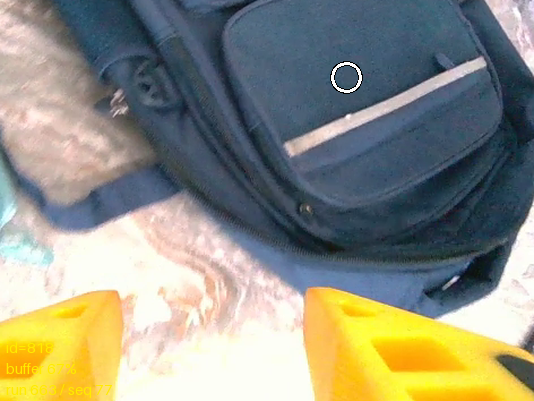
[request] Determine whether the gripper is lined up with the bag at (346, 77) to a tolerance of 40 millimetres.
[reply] No
